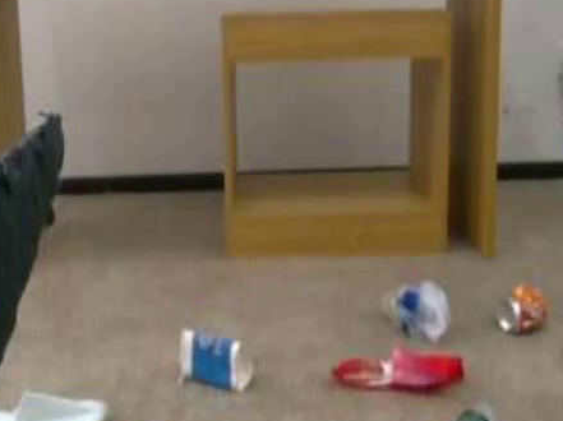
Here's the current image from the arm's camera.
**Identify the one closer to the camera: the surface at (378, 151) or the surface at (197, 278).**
The surface at (197, 278) is in front.

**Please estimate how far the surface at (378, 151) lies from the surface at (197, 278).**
The distance is about 89 cm.

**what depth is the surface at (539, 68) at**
Somewhere near 218 cm.

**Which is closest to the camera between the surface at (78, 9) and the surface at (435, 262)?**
the surface at (435, 262)

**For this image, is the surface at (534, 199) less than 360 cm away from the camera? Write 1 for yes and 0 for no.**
1

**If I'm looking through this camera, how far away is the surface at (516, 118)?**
That's 221 cm.

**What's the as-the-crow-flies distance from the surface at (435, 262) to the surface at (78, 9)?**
Estimated: 135 cm.

